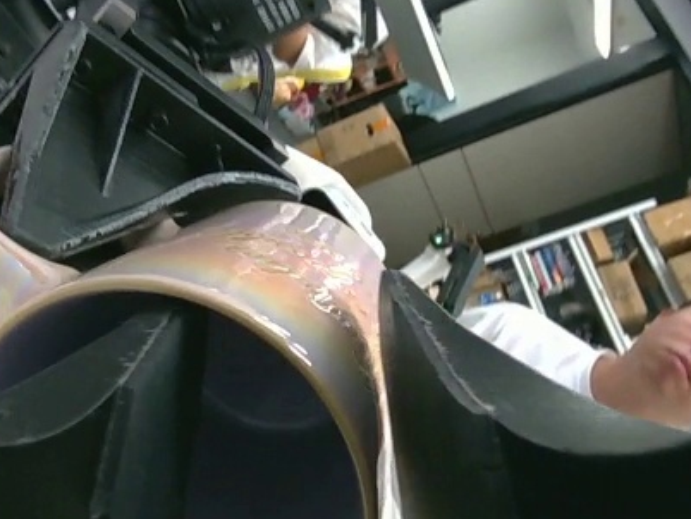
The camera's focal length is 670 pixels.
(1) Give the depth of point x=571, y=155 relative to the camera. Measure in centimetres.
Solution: Point x=571, y=155 sits about 426.2 cm away.
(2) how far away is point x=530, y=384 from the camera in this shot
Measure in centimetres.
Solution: Estimated at 8.8 cm.
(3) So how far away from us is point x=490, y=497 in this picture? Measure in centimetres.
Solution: The camera is 6.8 cm from point x=490, y=497.
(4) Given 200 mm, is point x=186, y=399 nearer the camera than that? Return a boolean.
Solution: true
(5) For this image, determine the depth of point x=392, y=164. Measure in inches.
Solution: 165.6 in.
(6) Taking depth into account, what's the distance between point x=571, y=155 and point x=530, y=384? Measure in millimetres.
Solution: About 4445 mm apart.
